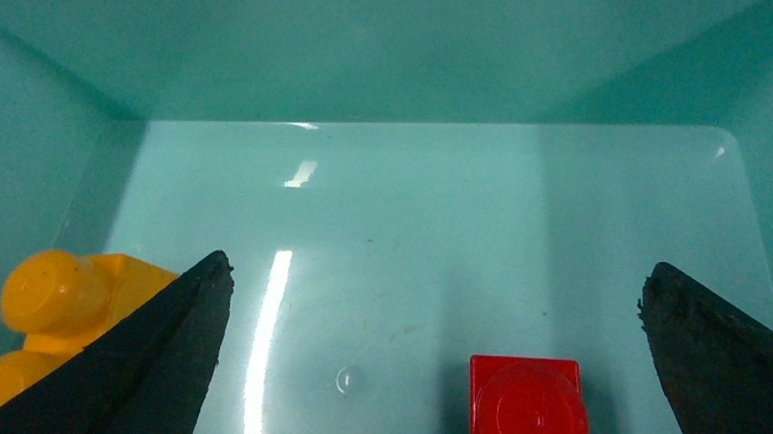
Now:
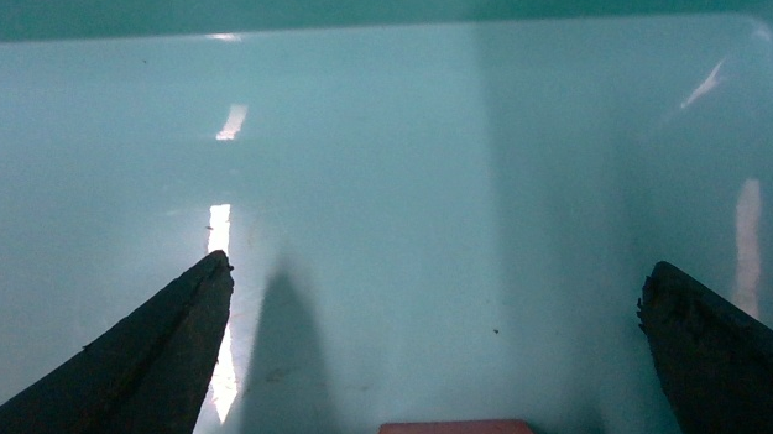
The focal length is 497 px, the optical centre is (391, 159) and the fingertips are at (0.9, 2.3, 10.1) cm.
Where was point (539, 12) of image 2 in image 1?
[580, 120]
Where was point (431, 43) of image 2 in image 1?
[509, 135]
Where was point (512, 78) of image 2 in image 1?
[561, 160]
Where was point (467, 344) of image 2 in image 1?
[525, 322]
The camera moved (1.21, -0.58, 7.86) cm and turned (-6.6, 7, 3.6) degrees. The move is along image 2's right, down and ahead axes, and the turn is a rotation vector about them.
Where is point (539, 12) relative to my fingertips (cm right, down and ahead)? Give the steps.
Match in image 1: (580, 120)
Lens distortion: small
Corrected for the turn = (580, 120) rotated by (6.6, -7, -3.6) degrees = (511, 54)
Parallax in y = 54 - 12 = 42 px
Pixels from centre = 54 - 159 = -105 px
Depth = (focal length * move down - pixels from centre * move ahead) / parallax = (497 * (-0.58) - (-105) * 7.86) / 42 = (-288.26 - (-825.3)) / 42 = 537.04 / 42 = 12.8 cm
Right of the camera = (x - centre x) * depth / focal length = (539 - 391) * 12.8 / 497 = 3.8 cm
Down from the camera = (y - centre y) * depth / focal length = (12 - 159) * 12.8 / 497 = -3.8 cm
Offset = (right, down, depth) - fingertips = (3.8, -3.8, 12.8) - (0.9, 2.3, 10.1) = (2.9, -6.1, 2.7) cm
Between the fingers? no
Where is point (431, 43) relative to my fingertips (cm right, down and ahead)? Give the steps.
Match in image 1: (509, 135)
Lens distortion: small
Corrected for the turn = (509, 135) rotated by (6.6, -7, -3.6) degrees = (444, 73)
Parallax in y = 73 - 43 = 30 px
Pixels from centre = 73 - 159 = -86 px
Depth = (focal length * move down - pixels from centre * move ahead) / parallax = (497 * (-0.58) - (-86) * 7.86) / 30 = (-288.26 - (-675.96)) / 30 = 387.7 / 30 = 12.9 cm
Right of the camera = (x - centre x) * depth / focal length = (431 - 391) * 12.9 / 497 = 1.0 cm
Down from the camera = (y - centre y) * depth / focal length = (43 - 159) * 12.9 / 497 = -3.0 cm
Offset = (right, down, depth) - fingertips = (1.0, -3.0, 12.9) - (0.9, 2.3, 10.1) = (0.1, -5.3, 2.8) cm
Between the fingers? no
